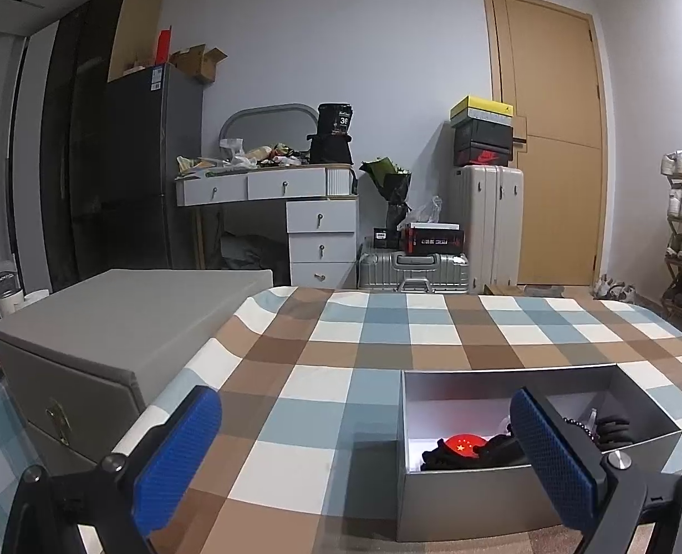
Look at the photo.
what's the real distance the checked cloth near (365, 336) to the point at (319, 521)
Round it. 11in
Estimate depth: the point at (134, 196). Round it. 65in
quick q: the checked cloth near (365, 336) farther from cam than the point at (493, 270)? Nope
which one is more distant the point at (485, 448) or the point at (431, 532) The point at (485, 448)
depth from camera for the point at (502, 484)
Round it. 5in
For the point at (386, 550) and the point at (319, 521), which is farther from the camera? The point at (319, 521)
